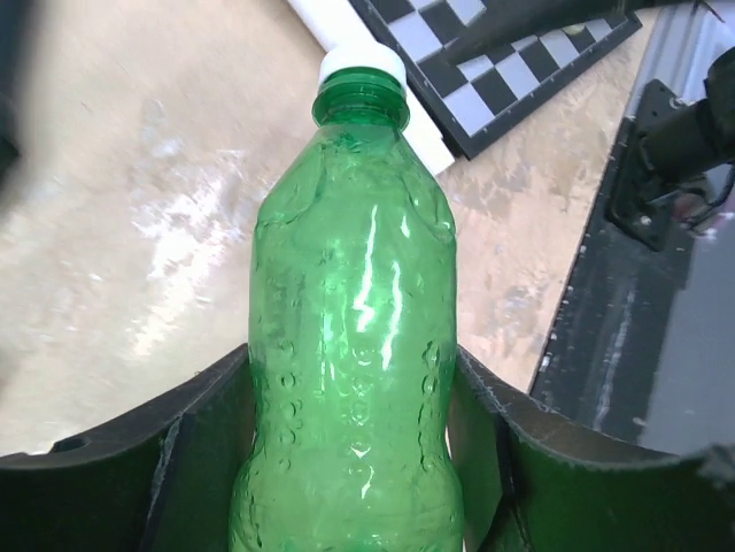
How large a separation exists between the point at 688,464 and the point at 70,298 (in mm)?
283

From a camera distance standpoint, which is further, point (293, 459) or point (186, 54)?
point (186, 54)

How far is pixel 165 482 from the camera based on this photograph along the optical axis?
7.7 centimetres

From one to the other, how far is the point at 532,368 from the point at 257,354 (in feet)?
0.940

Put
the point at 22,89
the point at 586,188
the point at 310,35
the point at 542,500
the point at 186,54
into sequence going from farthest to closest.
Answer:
the point at 586,188
the point at 310,35
the point at 186,54
the point at 22,89
the point at 542,500

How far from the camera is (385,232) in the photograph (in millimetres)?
111

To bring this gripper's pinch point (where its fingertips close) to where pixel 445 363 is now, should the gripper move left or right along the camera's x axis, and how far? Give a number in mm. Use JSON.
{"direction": "right", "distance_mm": 26}

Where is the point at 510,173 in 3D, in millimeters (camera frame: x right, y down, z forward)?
(118, -93, 388)

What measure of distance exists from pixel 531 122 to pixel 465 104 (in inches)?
3.54

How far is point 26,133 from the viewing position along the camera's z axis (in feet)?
0.834

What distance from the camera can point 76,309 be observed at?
24.4 centimetres

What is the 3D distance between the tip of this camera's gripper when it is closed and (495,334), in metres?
0.222

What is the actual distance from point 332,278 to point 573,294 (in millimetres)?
328

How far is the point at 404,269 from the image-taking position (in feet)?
0.365

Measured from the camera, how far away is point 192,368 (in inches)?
10.23

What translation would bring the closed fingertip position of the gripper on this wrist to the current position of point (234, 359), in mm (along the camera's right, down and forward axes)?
(-31, -2, -23)

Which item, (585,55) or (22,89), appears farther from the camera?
(585,55)

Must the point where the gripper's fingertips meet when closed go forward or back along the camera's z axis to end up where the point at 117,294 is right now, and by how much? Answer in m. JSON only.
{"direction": "forward", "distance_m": 0.105}

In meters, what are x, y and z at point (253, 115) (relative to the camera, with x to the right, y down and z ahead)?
(-0.084, -0.114, 0.309)

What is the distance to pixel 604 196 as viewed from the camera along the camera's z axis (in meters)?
0.425

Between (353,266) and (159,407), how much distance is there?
5.2 cm

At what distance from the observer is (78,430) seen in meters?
0.233

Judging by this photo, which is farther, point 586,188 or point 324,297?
point 586,188

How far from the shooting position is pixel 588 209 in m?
0.416

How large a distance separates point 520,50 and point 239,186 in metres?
0.283

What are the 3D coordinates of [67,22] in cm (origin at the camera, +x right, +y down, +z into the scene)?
(-19.2, -16.0, 27.6)

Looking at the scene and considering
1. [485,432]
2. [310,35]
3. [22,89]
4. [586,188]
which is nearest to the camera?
[485,432]
